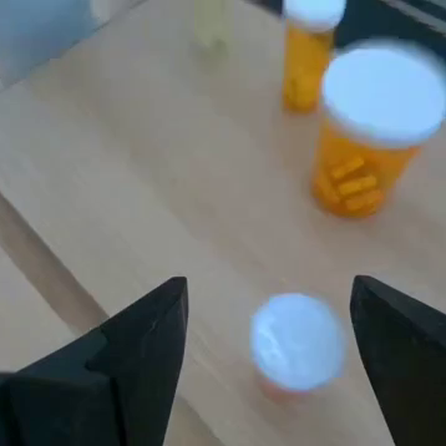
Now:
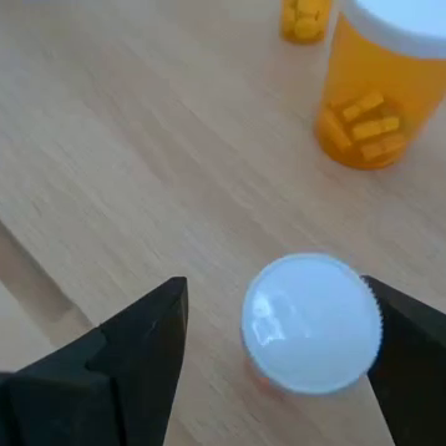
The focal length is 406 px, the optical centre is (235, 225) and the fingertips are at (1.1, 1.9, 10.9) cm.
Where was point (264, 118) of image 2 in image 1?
[268, 174]
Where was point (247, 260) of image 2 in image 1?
[251, 293]
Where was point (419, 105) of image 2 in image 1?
[388, 170]
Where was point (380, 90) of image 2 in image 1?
[361, 154]
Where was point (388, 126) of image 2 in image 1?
[367, 183]
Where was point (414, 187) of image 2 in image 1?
[390, 232]
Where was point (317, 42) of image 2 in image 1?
[311, 112]
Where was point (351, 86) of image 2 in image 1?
[337, 153]
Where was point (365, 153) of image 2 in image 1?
[349, 206]
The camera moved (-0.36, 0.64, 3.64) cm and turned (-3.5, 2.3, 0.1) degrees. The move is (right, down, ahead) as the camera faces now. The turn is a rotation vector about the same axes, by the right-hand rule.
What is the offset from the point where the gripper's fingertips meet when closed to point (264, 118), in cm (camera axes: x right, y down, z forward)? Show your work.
Match in image 1: (268, 174)
Lens distortion: small
With the camera's turn undone = (268, 174) rotated by (3.5, -2.3, -0.1) degrees = (252, 149)
Parallax in y = 149 - 118 = 31 px
Pixels from centre = 149 - 225 = -76 px
Depth = (focal length · move down - pixels from centre · move ahead) / parallax = (406 · 0.64 - (-76) · 3.64) / 31 = (259.84 - (-276.64)) / 31 = 536.48 / 31 = 17.3 cm
Right of the camera = (x - centre x) · depth / focal length = (264 - 235) · 17.3 / 406 = 1.2 cm
Down from the camera = (y - centre y) · depth / focal length = (118 - 225) · 17.3 / 406 = -4.6 cm
Offset = (right, down, depth) - fingertips = (1.2, -4.6, 17.3) - (1.1, 1.9, 10.9) = (0.1, -6.5, 6.4) cm
Between the fingers? no
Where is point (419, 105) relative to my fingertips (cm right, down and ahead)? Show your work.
Match in image 1: (388, 170)
Lens distortion: small
With the camera's turn undone = (388, 170) rotated by (3.5, -2.3, -0.1) degrees = (371, 145)
Parallax in x = 371 - 419 = -48 px
Pixels from centre = 371 - 235 = 136 px
Depth = (focal length · move right - pixels from centre · move ahead) / parallax = (406 · (-0.36) - 136 · 3.64) / (-48) = (-146.16 - 495.04) / (-48) = -641.2 / (-48) = 13.4 cm
Right of the camera = (x - centre x) · depth / focal length = (419 - 235) · 13.4 / 406 = 6.1 cm
Down from the camera = (y - centre y) · depth / focal length = (105 - 225) · 13.4 / 406 = -4.0 cm
Offset = (right, down, depth) - fingertips = (6.1, -4.0, 13.4) - (1.1, 1.9, 10.9) = (5.0, -5.9, 2.5) cm
Between the fingers? no
